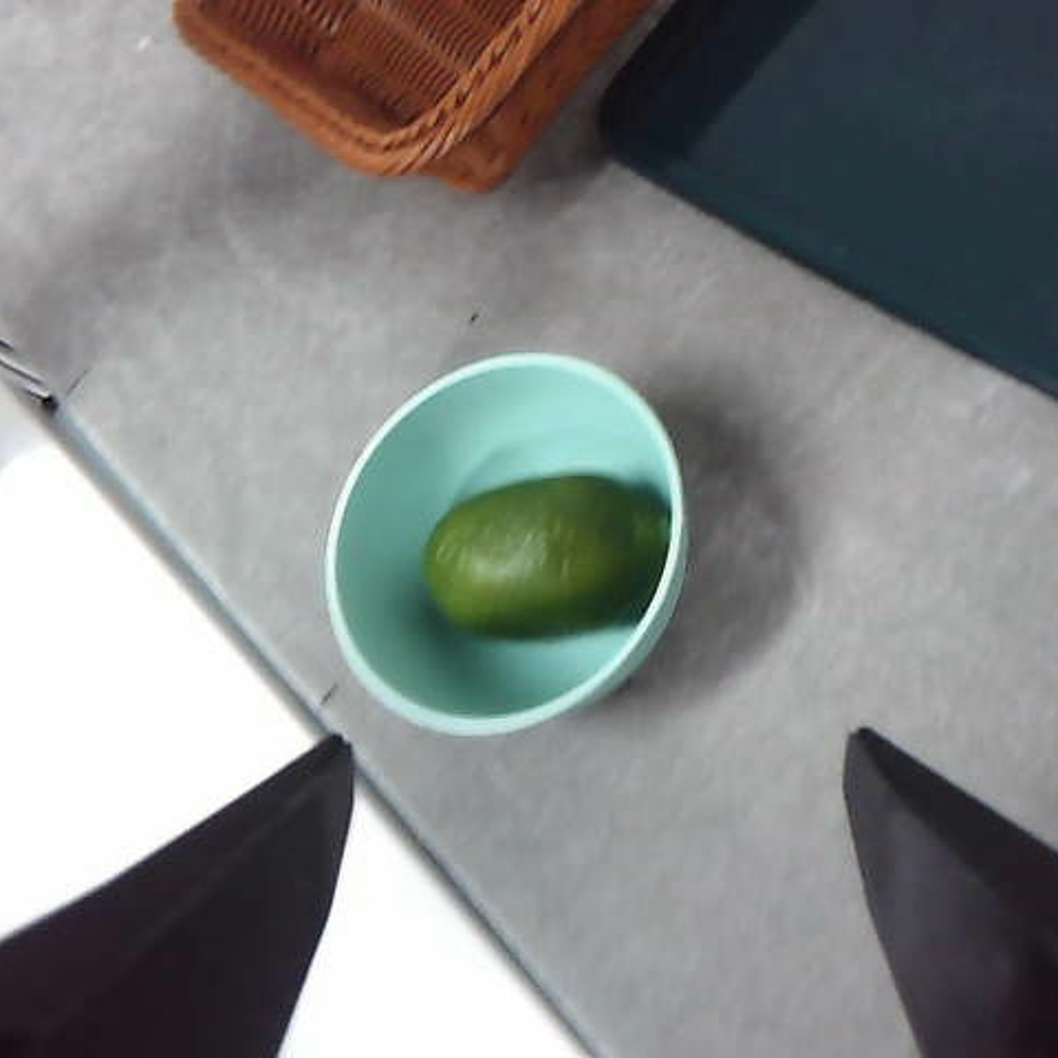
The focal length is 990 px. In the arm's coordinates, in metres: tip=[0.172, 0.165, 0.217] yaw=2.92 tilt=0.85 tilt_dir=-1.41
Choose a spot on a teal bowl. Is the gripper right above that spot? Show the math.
Teal bowl: pixel (516, 417)
Going straight down, the gripper lands at: (855, 870)
Gap right in the image ≈ -0.096 m
Gap up in the image ≈ 0.149 m
Image right, in the arm's axes = (cos(yaw), sin(yaw)) = (cos(2.92), sin(2.92)) = (-0.976, 0.220)
Image up, in the arm's axes = (-sin(yaw), cos(yaw)) = (-0.220, -0.976)
Move = gap right · image right + gap up · image up = -0.096 · (-0.976, 0.220) + 0.149 · (-0.220, -0.976) = (0.061, -0.167) m
Target = tip + move = (0.172, 0.165) + (0.061, -0.167) = (0.233, -0.002) m
Length of the move = √(0.061² + (-0.167)²) = 0.178 m
Lined up (within 0.02 m)? 0.178 ≥ 0.02, so no
